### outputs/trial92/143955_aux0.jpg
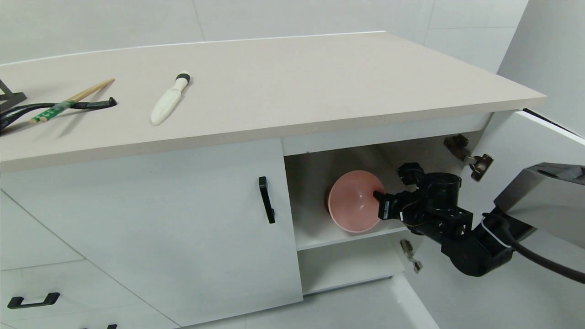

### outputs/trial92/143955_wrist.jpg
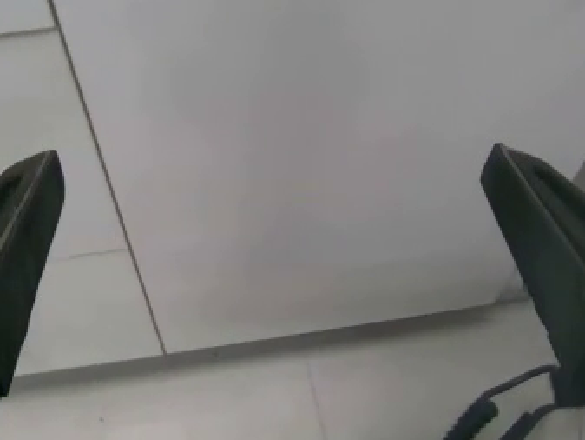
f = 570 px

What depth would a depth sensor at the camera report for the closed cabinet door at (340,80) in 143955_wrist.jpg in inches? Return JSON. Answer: {"estimate_in": 13}
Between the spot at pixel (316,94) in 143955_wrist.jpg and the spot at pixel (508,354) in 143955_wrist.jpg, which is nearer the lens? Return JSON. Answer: {"estimate": "spot at pixel (316,94) in 143955_wrist.jpg"}
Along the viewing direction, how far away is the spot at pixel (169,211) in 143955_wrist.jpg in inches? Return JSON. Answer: {"estimate_in": 16}
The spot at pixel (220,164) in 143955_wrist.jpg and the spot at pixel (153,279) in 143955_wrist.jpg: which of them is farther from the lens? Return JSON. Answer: {"estimate": "spot at pixel (153,279) in 143955_wrist.jpg"}
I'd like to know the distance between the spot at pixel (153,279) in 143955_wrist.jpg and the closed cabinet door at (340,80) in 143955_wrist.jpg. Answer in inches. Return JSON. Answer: {"estimate_in": 10}
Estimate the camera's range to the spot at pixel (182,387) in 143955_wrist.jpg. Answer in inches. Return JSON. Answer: {"estimate_in": 27}
